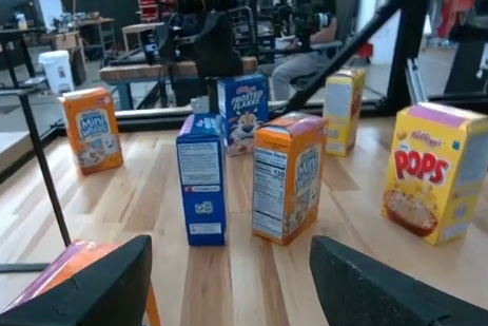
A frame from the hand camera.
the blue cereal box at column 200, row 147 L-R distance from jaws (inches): left by 0.6
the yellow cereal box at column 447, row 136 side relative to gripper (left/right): right
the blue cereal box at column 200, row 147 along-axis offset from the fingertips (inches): 8.5
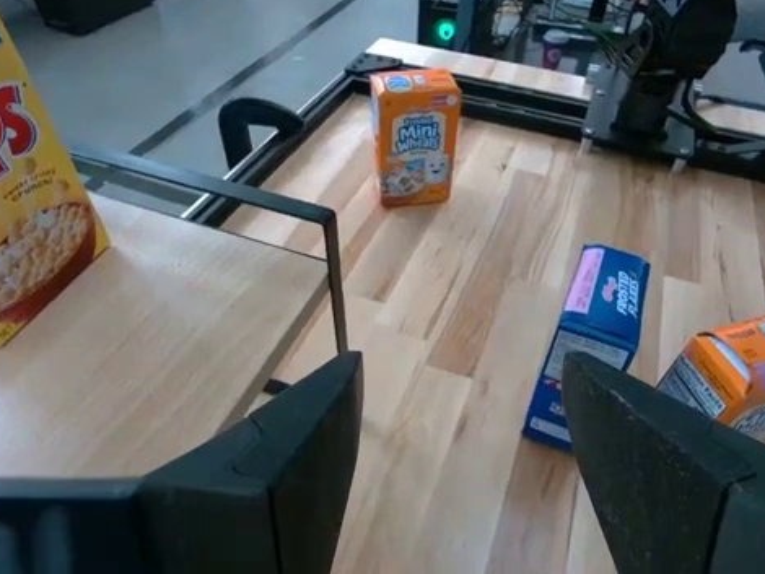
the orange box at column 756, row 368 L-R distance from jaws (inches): right by 6.1
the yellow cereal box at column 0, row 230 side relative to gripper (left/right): left
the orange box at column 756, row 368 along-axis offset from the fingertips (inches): 5.3
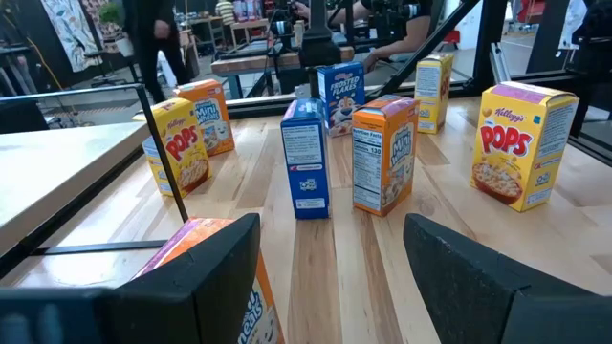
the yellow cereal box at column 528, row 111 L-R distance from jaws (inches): right by 8.0
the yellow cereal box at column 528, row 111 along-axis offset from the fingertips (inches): 8.1
